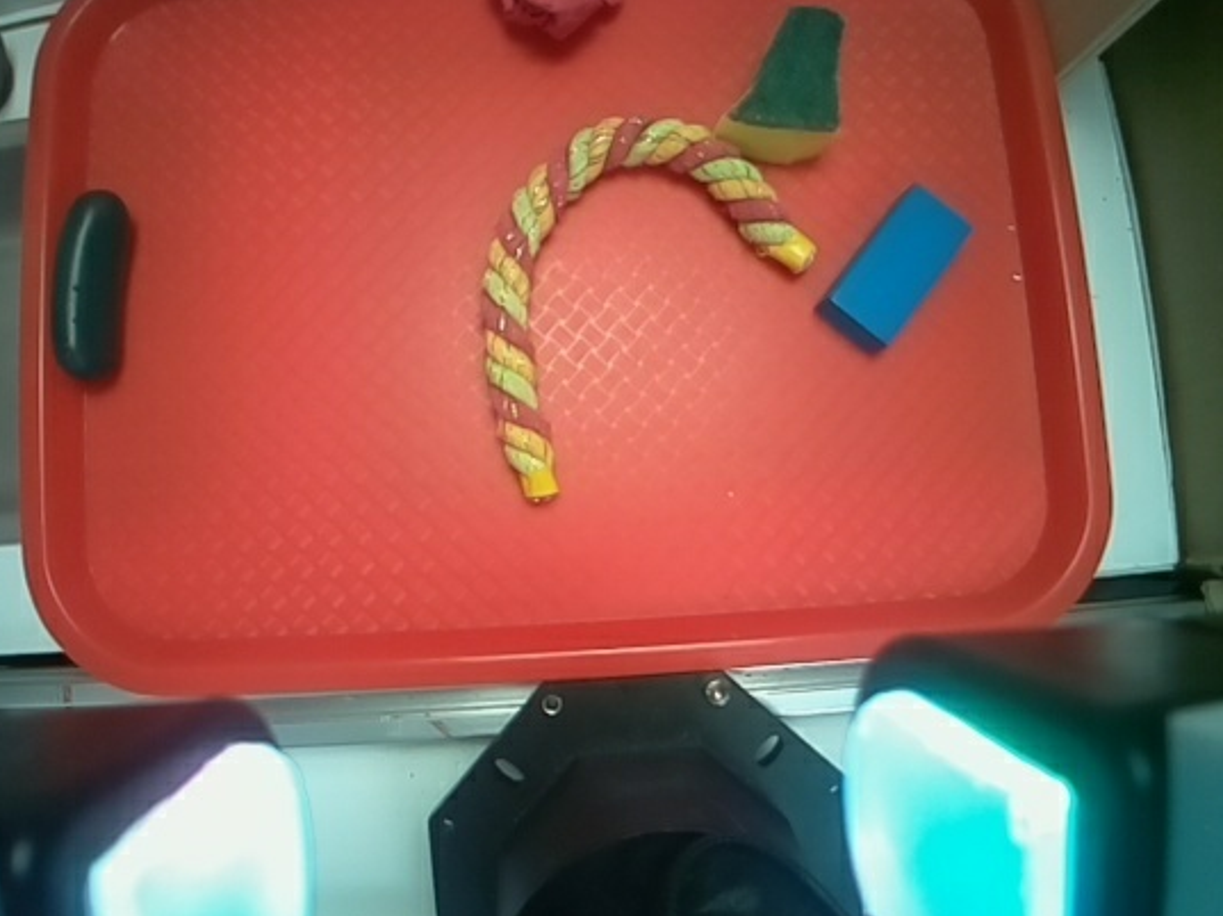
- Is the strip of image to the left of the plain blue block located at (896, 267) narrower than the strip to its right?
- No
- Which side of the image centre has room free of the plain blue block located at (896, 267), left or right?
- Left
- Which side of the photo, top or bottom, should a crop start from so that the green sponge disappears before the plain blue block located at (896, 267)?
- Top
